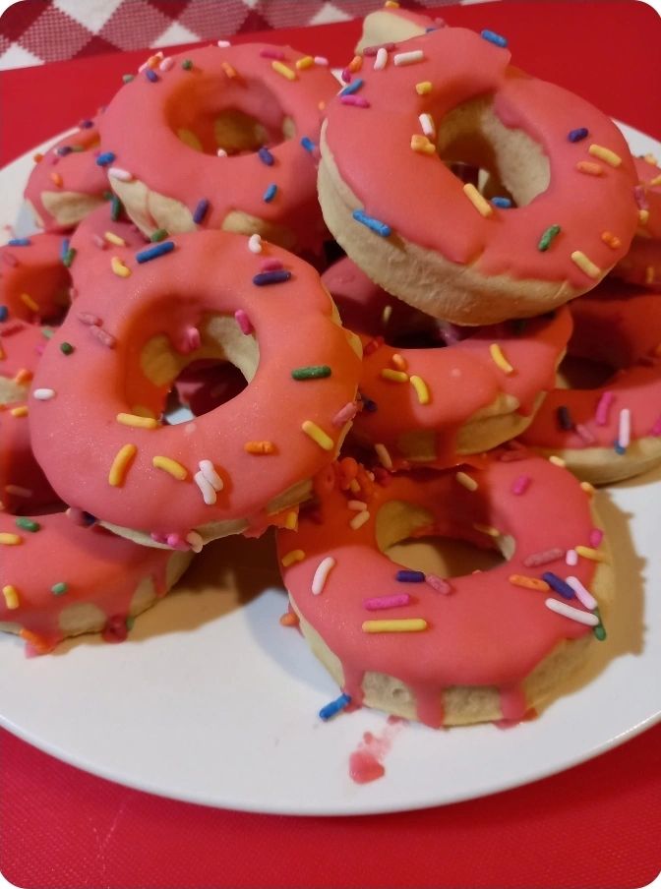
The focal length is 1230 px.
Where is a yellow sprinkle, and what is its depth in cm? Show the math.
Location: (395, 625)
Edge pixels: (363, 626), (426, 624)
Span in pixels = √((426 - 363)² + (626 - 624)²) = 63 px
True span ≈ 1.3 cm
Distance from the camera = focal length × true span / span in pixels = 1230 × 1.3 / 63 = 25.4 cm
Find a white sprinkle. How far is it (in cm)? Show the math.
Location: (571, 612)
Edge pixels: (545, 601), (598, 622)
Span in pixels = √((598 - 545)² + (622 - 601)²) = 57 px
True span ≈ 1.2 cm
Distance from the camera = focal length × true span / span in pixels = 1230 × 1.2 / 57 = 25.9 cm
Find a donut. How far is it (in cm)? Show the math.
Location: (451, 615)
Edge pixels: (289, 600), (611, 579)
Span in pixels = √((611 - 289)² + (600 - 579)²) = 323 px
True span ≈ 6.7 cm
Distance from the camera = focal length × true span / span in pixels = 1230 × 6.7 / 323 = 25.5 cm
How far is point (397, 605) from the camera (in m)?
0.25
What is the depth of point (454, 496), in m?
0.28
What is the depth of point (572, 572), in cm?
26.0
